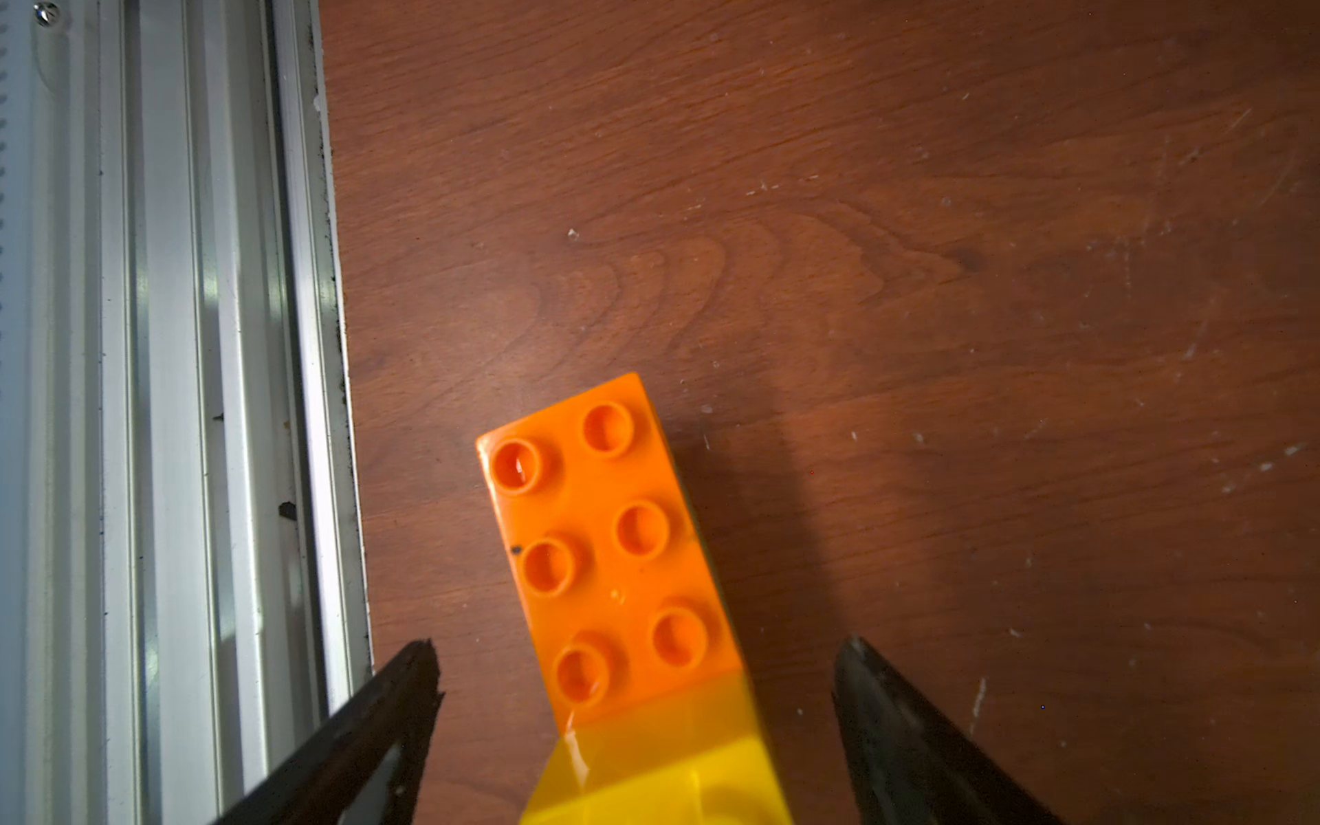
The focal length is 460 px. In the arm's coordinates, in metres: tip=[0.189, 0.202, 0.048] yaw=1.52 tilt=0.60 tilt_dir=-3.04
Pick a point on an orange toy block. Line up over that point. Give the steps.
Orange toy block: at (607, 544)
Going straight down, the gripper lands at: (640, 668)
Gap right in the picture ≈ -0.004 m
Gap up in the picture ≈ 0.027 m
Picture right, in the arm's axes = (cos(yaw), sin(yaw)) = (cos(1.52), sin(1.52)) = (0.051, 0.999)
Picture up, in the arm's axes = (-sin(yaw), cos(yaw)) = (-0.999, 0.051)
Move = gap right × picture right + gap up × picture up = -0.004 × (0.051, 0.999) + 0.027 × (-0.999, 0.051) = (-0.027, -0.003) m
Target = tip + move = (0.189, 0.202) + (-0.027, -0.003) = (0.162, 0.199) m
Distance to move = √((-0.027)² + (-0.003)²) = 0.027 m
Lined up before the move (within 0.02 m)? 0.027 ≥ 0.02, so no
